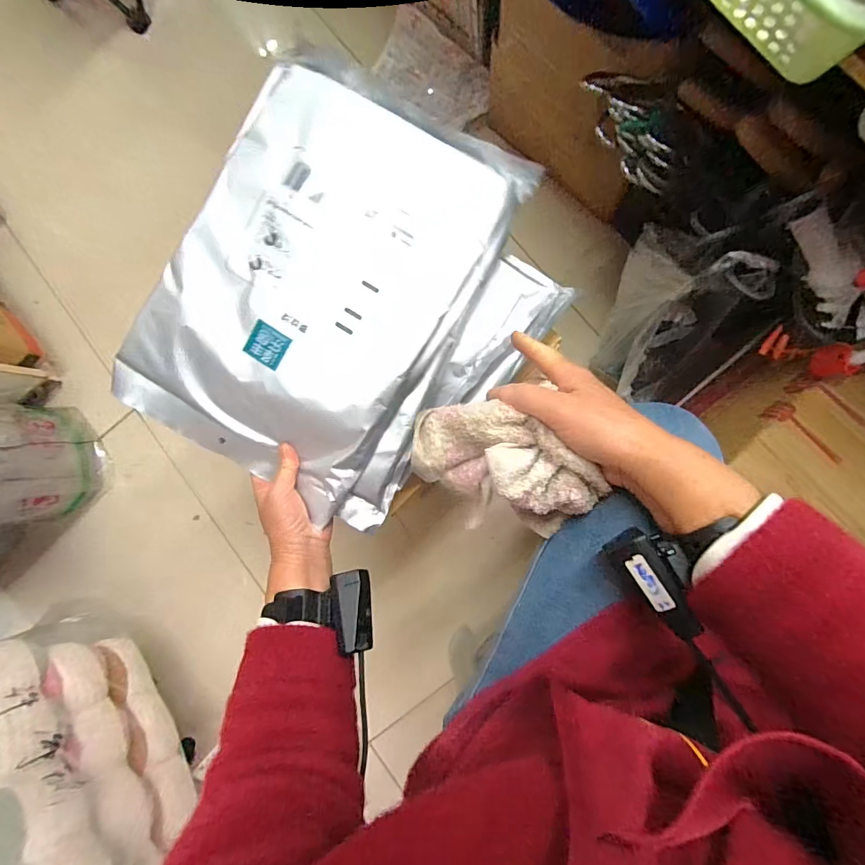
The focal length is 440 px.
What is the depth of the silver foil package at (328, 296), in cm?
44.3
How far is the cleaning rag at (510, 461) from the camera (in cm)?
34.3
